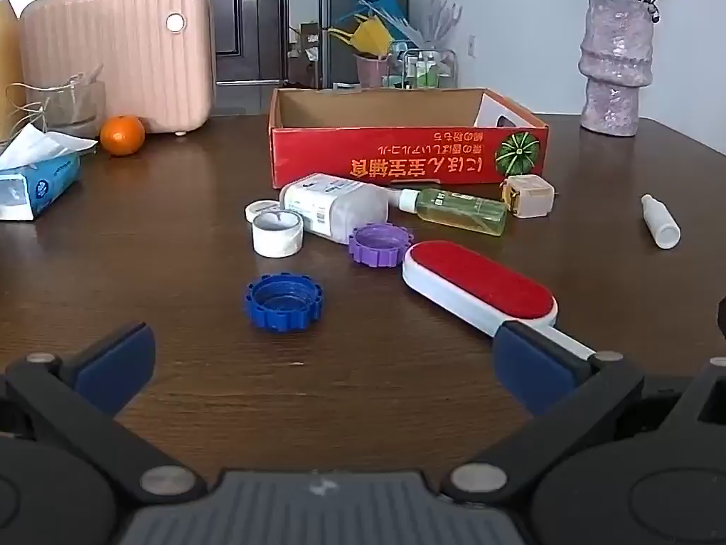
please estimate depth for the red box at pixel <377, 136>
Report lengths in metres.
0.581
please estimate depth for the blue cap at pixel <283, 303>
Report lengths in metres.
0.382
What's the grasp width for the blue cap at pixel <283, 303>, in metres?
0.054
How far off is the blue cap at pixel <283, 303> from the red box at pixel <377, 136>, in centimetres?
26.0
